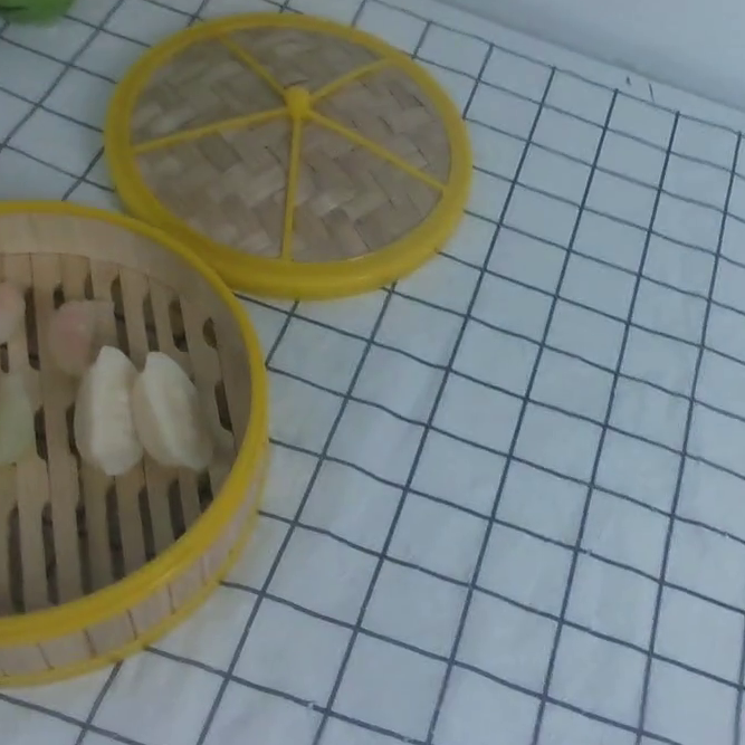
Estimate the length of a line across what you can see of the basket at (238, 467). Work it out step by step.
Actual span ≈ 22.9 cm
Edges: (12, 201), (12, 686)
Span in the image = 686 - 201 = 485 px
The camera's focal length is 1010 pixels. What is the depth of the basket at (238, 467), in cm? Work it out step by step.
Depth = focal length * actual span / span in the image = 1010 * 22.9 / 485 = 47.7 cm
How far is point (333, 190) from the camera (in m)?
0.60
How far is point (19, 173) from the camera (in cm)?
59.3
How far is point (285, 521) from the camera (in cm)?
50.9
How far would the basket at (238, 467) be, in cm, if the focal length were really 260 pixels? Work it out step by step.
Depth = focal length * actual span / span in the image = 260 * 22.9 / 485 = 12.3 cm
